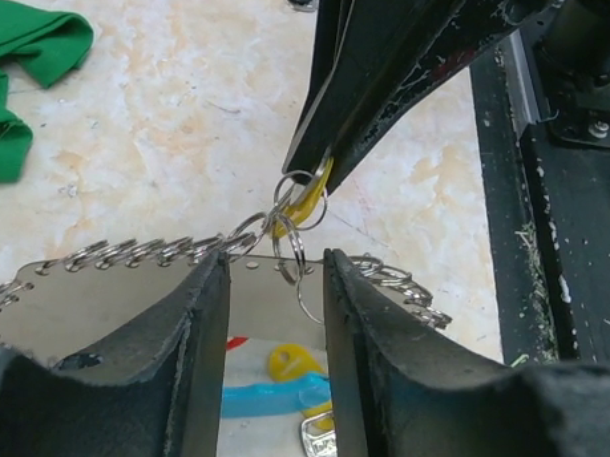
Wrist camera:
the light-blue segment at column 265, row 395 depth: 25.0 centimeters
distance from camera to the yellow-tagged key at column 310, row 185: 15.2 centimeters
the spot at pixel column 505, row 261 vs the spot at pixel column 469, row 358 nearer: The spot at pixel column 469, row 358
